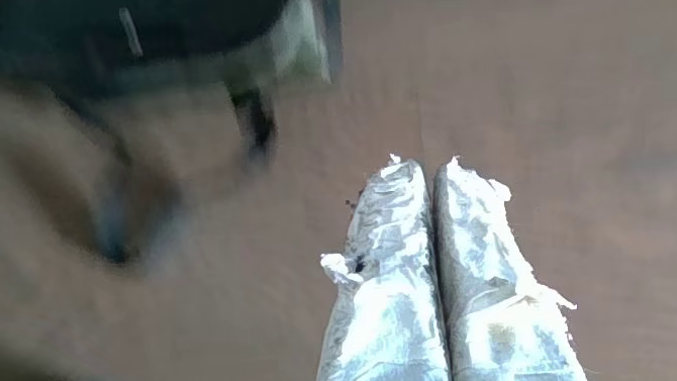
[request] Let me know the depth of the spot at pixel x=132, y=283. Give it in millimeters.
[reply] It's 681 mm away.
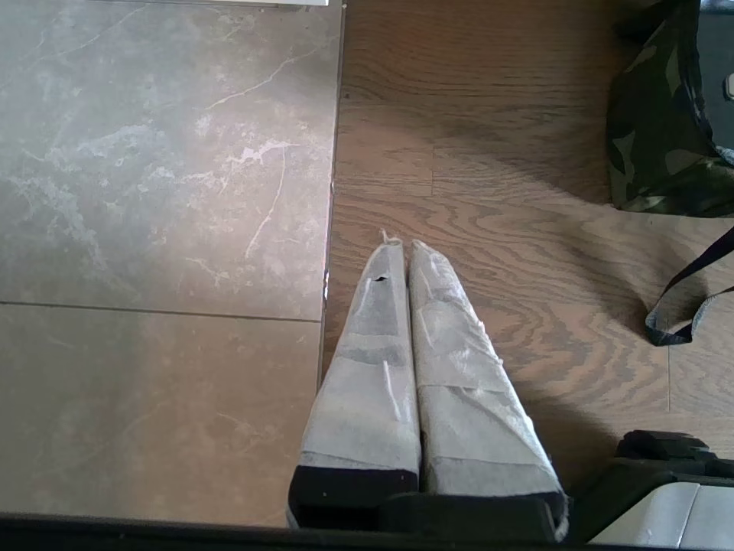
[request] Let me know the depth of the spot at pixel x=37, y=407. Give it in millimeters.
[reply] It's 610 mm away.
